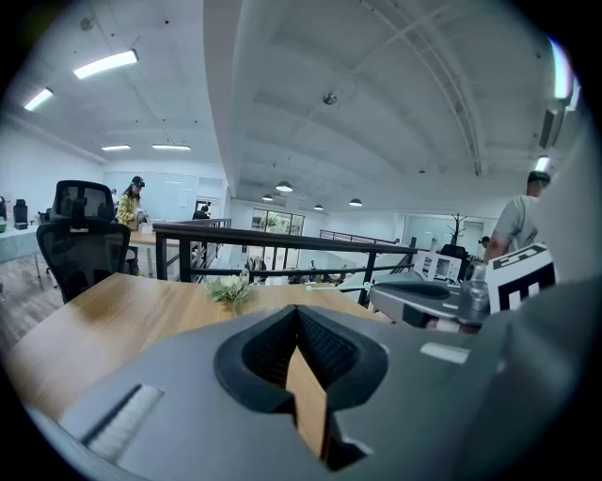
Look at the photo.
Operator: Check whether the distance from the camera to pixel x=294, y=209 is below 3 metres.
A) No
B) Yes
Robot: A
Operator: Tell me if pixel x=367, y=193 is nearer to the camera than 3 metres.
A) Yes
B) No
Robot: B
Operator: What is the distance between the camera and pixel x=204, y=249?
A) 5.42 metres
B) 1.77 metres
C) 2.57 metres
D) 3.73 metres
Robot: B
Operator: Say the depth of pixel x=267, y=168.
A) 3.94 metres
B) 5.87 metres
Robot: B
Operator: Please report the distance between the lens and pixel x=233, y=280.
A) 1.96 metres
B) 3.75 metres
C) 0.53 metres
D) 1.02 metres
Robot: C
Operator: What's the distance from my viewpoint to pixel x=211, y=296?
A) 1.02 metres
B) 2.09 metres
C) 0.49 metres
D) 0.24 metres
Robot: C
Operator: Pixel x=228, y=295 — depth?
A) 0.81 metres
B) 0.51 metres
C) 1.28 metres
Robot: B
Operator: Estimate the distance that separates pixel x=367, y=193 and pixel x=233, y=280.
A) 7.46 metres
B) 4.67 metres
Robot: A
